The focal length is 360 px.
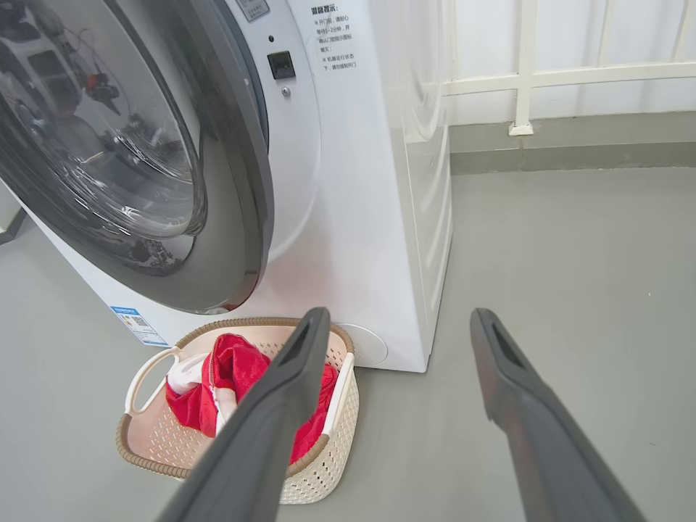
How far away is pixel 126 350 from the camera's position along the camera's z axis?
2.785ft

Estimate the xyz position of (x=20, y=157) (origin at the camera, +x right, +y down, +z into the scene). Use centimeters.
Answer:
(-43.4, -13.6, 51.4)

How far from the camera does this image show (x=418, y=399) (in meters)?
0.557

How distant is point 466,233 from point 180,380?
27.99 inches

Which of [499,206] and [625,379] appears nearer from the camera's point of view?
[625,379]

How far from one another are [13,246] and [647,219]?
230.5cm

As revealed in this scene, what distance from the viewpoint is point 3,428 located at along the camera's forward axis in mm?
741

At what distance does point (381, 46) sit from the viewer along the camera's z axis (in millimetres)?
325

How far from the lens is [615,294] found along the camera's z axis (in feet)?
2.052

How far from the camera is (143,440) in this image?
49.5 cm

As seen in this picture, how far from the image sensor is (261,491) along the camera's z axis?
0.061m

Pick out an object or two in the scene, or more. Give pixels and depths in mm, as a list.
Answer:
- grey floor (650, 289): 614 mm

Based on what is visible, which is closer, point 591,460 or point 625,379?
point 591,460

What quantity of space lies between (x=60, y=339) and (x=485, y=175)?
129.6 cm

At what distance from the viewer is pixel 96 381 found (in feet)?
2.578

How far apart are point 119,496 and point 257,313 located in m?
0.356

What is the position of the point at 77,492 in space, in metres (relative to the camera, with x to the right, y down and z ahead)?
(-0.441, 0.377, 0.578)

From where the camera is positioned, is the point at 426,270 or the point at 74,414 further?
the point at 74,414
